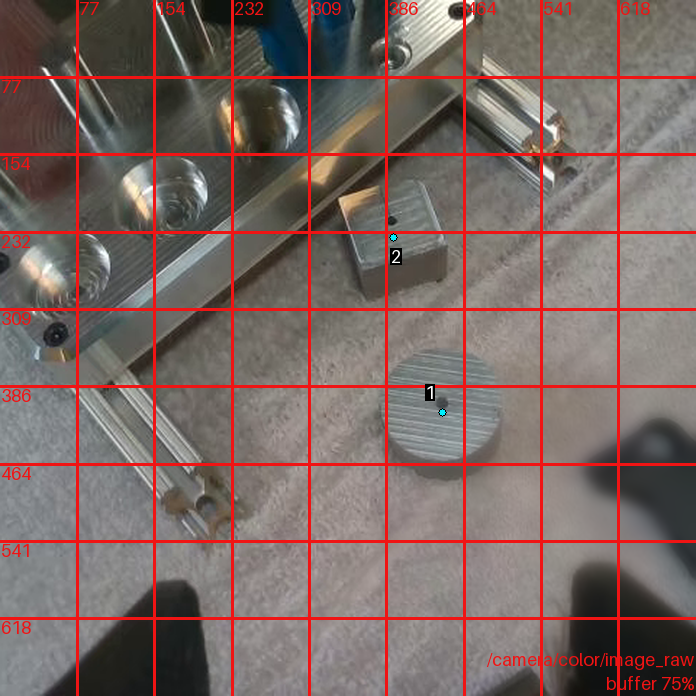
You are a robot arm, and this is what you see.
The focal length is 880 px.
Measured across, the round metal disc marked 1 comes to 5 centimeters.
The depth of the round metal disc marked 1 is 36 centimeters.
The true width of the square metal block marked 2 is 4 centimeters.
